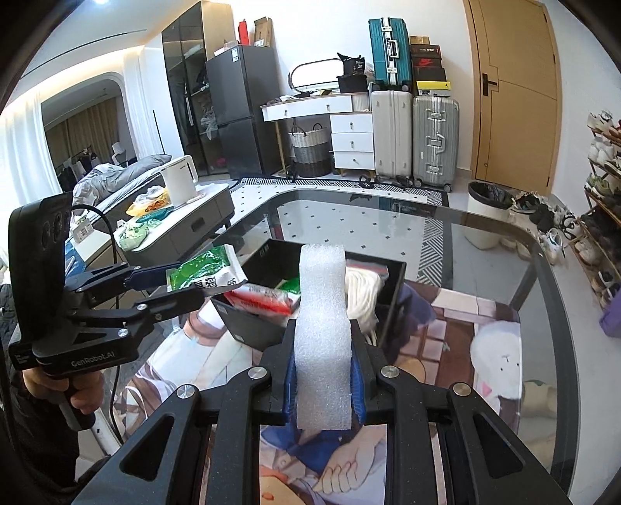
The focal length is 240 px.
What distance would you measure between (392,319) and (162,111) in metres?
3.524

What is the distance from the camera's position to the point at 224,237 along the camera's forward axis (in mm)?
488

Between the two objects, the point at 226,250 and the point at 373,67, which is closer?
the point at 226,250

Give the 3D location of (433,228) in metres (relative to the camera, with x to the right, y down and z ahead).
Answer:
(0.235, -0.087, 0.462)

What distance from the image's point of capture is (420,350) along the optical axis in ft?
0.779

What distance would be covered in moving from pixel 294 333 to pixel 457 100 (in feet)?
7.607

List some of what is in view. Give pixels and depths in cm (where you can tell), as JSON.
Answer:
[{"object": "printed mat", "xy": [465, 323], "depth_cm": 25.3}, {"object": "white rolled cloth", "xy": [361, 291], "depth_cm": 19.5}, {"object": "box", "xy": [392, 288]}, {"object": "glass table", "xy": [349, 210]}, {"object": "white bin", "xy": [485, 204], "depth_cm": 87.2}]

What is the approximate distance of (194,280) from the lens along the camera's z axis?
160mm

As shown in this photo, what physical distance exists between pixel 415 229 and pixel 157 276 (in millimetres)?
456

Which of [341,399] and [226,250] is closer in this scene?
[341,399]

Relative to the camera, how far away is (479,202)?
890 millimetres

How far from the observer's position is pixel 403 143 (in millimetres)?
1522

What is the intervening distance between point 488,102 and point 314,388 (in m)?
2.389

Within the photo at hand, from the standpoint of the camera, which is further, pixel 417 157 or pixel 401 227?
pixel 417 157

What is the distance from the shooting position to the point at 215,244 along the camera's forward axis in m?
0.468

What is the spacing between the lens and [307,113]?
1647 mm

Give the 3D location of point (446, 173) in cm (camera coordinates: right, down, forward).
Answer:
(93.0, -71.4, 150.3)

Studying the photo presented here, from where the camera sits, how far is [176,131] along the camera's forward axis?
7.323 feet
